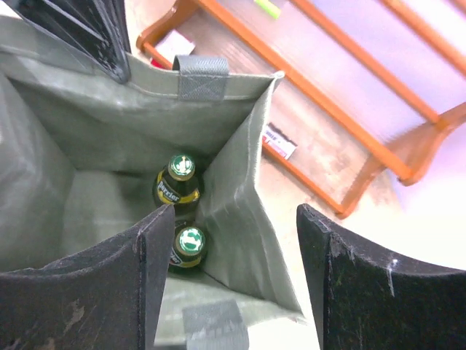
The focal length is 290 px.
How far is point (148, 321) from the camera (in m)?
0.103
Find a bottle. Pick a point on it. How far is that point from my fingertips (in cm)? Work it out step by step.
Where the fingertips would meet: at (235, 209), depth ≈ 15.0 cm
Bottle: at (175, 187), depth ≈ 33.7 cm
Forward = object depth - fingertip depth = 33.7 - 15.0 = 18.7 cm
Right of the fingertips ≈ -7.2 cm
Down from the fingertips ≈ -0.5 cm
Straight-line distance = sqrt(forward^2 + right^2 + down^2) = sqrt(18.7^2 + (-7.2)^2 + (-0.5)^2) = 20.0 cm
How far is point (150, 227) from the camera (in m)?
0.109
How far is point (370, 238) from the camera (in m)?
0.552
